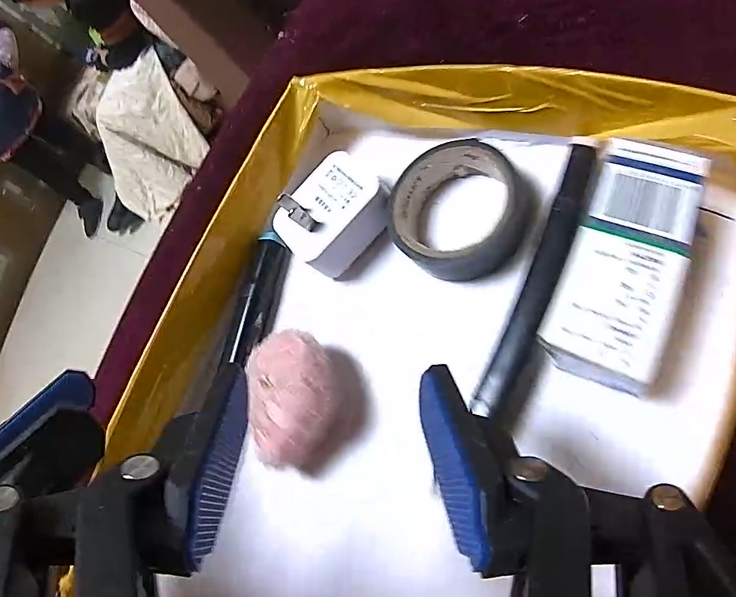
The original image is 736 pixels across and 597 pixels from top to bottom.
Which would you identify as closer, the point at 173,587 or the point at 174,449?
the point at 174,449

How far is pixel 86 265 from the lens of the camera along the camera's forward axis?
80.13 inches

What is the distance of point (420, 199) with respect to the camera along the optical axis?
0.201 meters

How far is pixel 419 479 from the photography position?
0.168 metres

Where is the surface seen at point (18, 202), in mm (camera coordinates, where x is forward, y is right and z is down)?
(2299, -2090, -534)

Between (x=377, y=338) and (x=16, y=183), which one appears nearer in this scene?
(x=377, y=338)

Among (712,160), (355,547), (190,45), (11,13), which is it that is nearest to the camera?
(712,160)

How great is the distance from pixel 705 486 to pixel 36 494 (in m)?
0.191

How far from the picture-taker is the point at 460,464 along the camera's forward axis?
0.282ft

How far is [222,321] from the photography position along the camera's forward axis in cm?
24.3

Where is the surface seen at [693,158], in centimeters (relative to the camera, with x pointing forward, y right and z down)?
(12.0, 10.2, -4.0)

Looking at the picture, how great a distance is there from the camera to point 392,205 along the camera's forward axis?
7.72 inches

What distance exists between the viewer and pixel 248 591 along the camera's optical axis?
0.182 metres

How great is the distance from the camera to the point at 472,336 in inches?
7.01

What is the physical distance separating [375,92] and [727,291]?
0.559ft

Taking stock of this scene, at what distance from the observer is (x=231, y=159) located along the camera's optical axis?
29.8 centimetres

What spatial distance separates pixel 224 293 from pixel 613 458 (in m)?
0.194

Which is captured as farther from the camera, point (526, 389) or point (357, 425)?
point (357, 425)

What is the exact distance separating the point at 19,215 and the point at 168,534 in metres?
3.093

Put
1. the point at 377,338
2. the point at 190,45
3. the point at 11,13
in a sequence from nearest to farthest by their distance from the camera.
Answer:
the point at 377,338 < the point at 190,45 < the point at 11,13

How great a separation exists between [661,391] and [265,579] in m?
0.171

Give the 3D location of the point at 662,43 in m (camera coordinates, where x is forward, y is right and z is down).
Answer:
(0.173, 0.143, -0.115)

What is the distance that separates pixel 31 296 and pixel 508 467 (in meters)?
3.017
